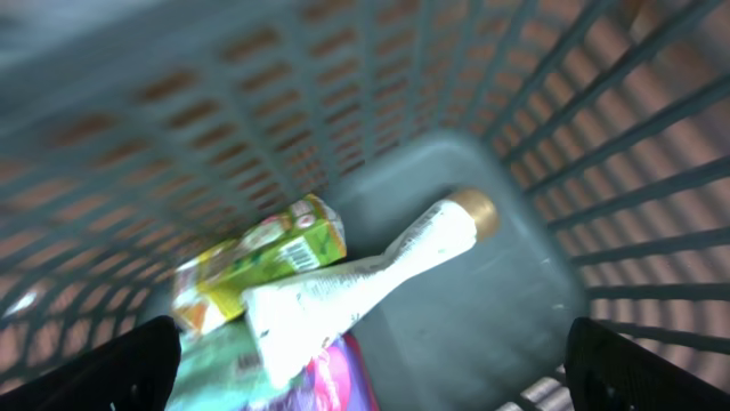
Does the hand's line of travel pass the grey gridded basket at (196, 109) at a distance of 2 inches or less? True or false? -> False
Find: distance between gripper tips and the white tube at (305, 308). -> Roughly 7.1 inches
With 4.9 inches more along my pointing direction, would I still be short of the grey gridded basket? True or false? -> False
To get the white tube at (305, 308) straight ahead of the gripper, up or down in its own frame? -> Down
